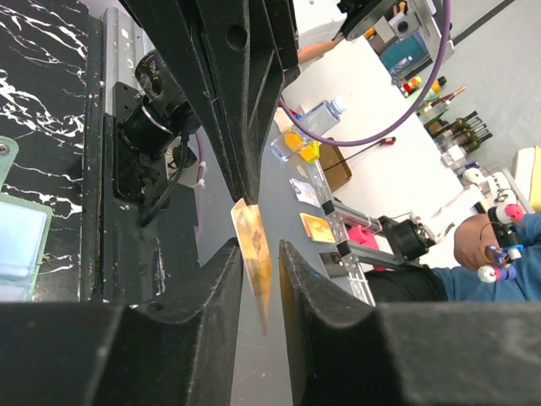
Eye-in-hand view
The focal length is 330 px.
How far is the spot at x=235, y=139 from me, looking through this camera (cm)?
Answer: 15.3 cm
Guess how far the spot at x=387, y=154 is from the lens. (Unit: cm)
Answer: 237.7 cm
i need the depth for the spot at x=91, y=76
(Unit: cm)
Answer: 45.1 cm
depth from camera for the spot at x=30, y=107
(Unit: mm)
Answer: 355 mm
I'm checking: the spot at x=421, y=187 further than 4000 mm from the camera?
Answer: no
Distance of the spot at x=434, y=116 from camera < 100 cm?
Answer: no
